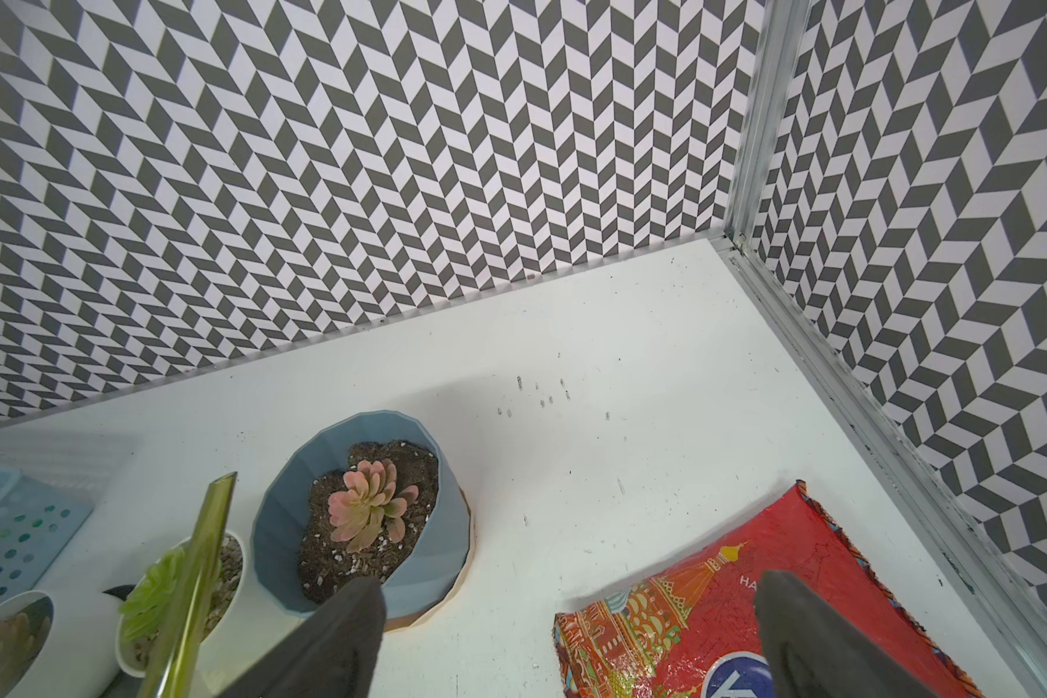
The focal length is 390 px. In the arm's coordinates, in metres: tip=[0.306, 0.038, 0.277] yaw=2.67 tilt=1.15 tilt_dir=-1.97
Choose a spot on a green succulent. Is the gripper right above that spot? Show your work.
Green succulent: at (145, 590)
Where the gripper would land: (593, 663)
Offset right in the picture ≈ -0.303 m
Offset up in the picture ≈ 0.032 m
Picture right, in the arm's axes = (cos(yaw), sin(yaw)) = (cos(2.67), sin(2.67)) = (-0.891, 0.454)
Picture up, in the arm's axes = (-sin(yaw), cos(yaw)) = (-0.454, -0.891)
Move = offset right × picture right + offset up × picture up = -0.303 × (-0.891, 0.454) + 0.032 × (-0.454, -0.891) = (0.255, -0.166) m
Target = tip + move = (0.306, 0.038) + (0.255, -0.166) = (0.561, -0.128) m
Length of the move = √(0.255² + (-0.166)²) = 0.304 m
Lined up (within 0.02 m)? 0.304 ≥ 0.02, so no
